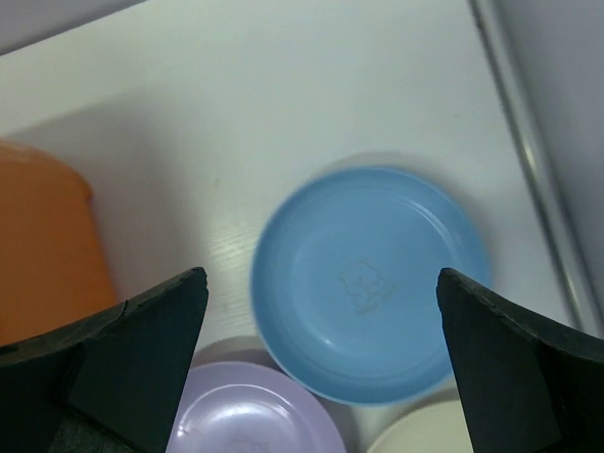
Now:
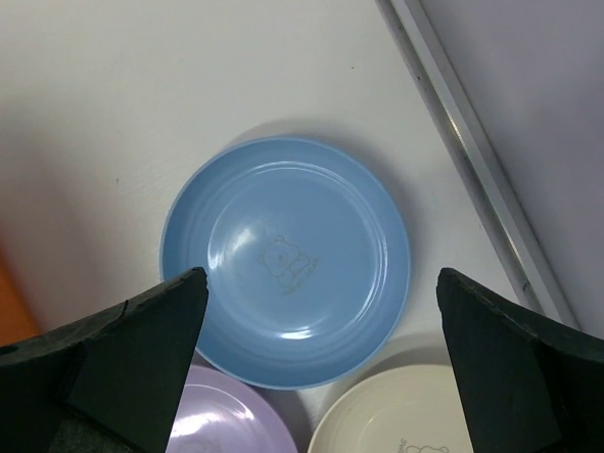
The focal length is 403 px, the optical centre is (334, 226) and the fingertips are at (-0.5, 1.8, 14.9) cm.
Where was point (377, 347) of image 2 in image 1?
[441, 378]
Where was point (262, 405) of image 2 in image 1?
[320, 415]
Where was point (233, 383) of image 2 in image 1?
[296, 390]
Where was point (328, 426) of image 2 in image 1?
[382, 447]
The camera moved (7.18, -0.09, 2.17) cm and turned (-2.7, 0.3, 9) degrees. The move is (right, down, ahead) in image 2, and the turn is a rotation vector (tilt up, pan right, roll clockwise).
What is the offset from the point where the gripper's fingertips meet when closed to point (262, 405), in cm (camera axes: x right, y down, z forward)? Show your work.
Match in image 1: (320, 415)
Lens distortion: small
Without the rotation = (320, 415) rotated by (2.7, -0.3, -9) degrees = (346, 392)
Disparity in x = 346 - 262 = 84 px
Pixels from centre = 346 - 334 = 12 px
Depth = (focal length * move right - pixels from centre * move ahead) / disparity = (403 * 7.18 - 12 * 2.17) / 84 = (2893.54 - 26.04) / 84 = 2867.5 / 84 = 34.1 cm
Right of the camera ≈ -6.2 cm
Down from the camera ≈ 15.2 cm
Offset = (right, down, depth) - fingertips = (-6.2, 15.2, 34.1) - (-0.5, 1.8, 14.9) = (-5.7, 13.4, 19.2) cm
Would the fingertips close on that exact spot? no
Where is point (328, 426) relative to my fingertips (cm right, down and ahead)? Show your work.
Match in image 1: (382, 447)
Lens distortion: small
Without the rotation = (382, 447) rotated by (2.7, -0.3, -9) degrees = (410, 413)
Disparity in x = 410 - 328 = 82 px
Pixels from centre = 410 - 334 = 76 px
Depth = (focal length * move right - pixels from centre * move ahead) / disparity = (403 * 7.18 - 76 * 2.17) / 82 = (2893.54 - 164.92) / 82 = 2728.62 / 82 = 33.3 cm
Right of the camera = (x - centre x) * depth / focal length = (328 - 334) * 33.3 / 403 = -0.5 cm
Down from the camera = (y - centre y) * depth / focal length = (426 - 226) * 33.3 / 403 = 16.5 cm
Offset = (right, down, depth) - fingertips = (-0.5, 16.5, 33.3) - (-0.5, 1.8, 14.9) = (0.0, 14.7, 18.4) cm
Would the fingertips close on that exact spot? no
